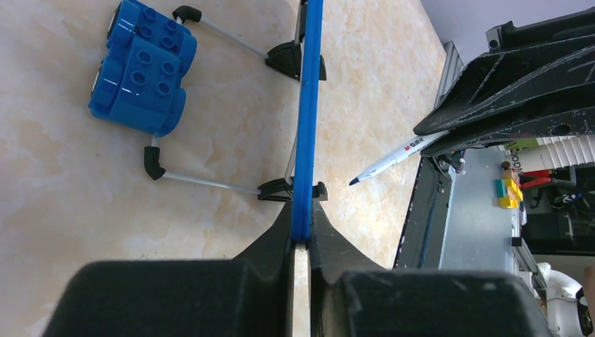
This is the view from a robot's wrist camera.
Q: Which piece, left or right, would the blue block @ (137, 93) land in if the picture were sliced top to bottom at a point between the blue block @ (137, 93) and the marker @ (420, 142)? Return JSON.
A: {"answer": "left"}
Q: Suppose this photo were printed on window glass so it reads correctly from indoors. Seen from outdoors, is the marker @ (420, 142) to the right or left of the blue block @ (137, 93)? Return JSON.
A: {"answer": "left"}
